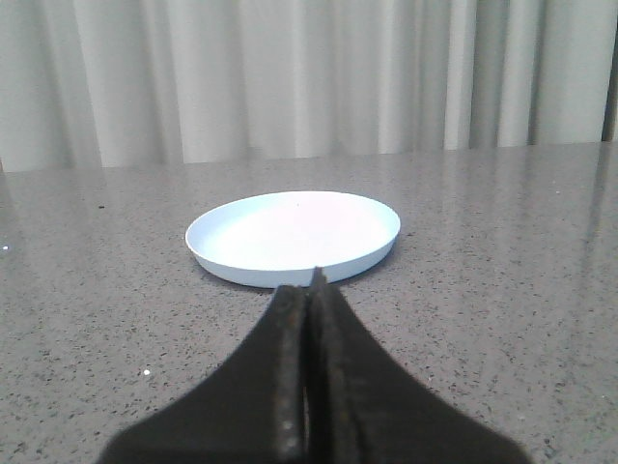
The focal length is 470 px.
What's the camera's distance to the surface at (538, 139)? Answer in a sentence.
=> The estimated depth of the surface at (538, 139) from the camera is 78.0 cm.
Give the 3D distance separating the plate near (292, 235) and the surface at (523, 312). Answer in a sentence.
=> Going straight from the plate near (292, 235) to the surface at (523, 312) covers 21.1 cm.
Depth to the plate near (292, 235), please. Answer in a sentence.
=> The plate near (292, 235) is at a depth of 44.1 cm.
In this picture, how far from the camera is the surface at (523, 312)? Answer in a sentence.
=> In this image, the depth of the surface at (523, 312) is roughly 29.9 cm.
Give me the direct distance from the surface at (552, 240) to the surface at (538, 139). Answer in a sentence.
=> From the surface at (552, 240) to the surface at (538, 139) it is 43.9 cm.
